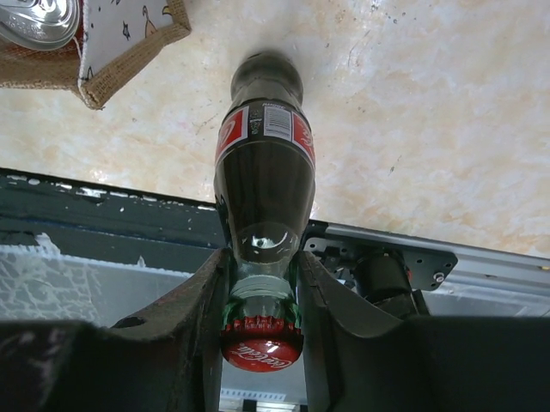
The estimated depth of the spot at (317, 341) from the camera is 4 inches.
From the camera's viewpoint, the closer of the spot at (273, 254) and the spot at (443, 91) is the spot at (273, 254).
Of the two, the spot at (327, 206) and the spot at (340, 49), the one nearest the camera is the spot at (340, 49).
